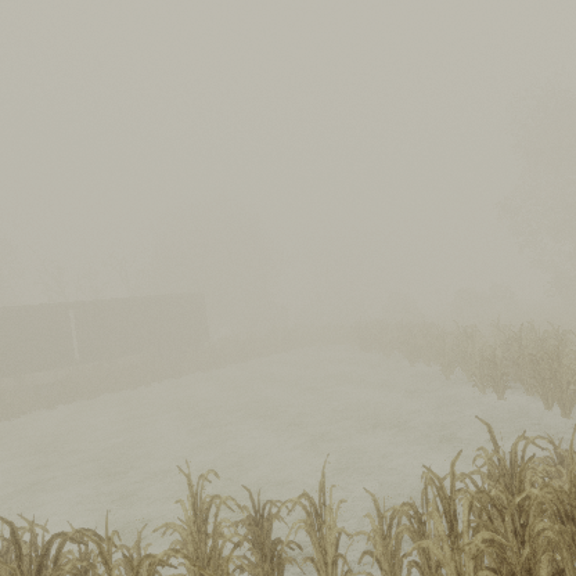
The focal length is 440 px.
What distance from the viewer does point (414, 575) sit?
5.45m

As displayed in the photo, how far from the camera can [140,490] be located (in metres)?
11.2

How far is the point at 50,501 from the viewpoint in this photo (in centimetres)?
1168

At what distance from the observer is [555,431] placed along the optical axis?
30.2ft

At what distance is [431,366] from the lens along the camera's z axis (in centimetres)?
1911

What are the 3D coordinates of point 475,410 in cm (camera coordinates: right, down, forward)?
(534, 350, 1191)

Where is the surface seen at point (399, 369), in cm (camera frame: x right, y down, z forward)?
(537, 391, 2056)

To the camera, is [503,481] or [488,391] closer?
[503,481]

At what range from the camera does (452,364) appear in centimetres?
1678

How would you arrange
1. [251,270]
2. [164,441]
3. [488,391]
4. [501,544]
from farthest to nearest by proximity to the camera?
[251,270]
[164,441]
[488,391]
[501,544]

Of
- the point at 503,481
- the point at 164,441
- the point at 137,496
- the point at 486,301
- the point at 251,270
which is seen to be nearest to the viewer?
the point at 503,481

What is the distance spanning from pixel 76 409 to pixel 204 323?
11.2 meters

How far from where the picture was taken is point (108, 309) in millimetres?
30060

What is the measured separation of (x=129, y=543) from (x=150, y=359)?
21274 millimetres

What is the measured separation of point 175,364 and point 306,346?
12.1 meters

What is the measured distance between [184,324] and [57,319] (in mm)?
8219

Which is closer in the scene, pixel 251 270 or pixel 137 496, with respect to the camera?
pixel 137 496

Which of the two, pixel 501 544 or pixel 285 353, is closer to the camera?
pixel 501 544

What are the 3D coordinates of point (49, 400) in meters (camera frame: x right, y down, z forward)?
(-11.96, 5.82, 24.30)

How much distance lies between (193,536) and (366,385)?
1457 centimetres

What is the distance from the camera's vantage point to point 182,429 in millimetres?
16986

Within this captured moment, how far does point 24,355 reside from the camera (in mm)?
26655
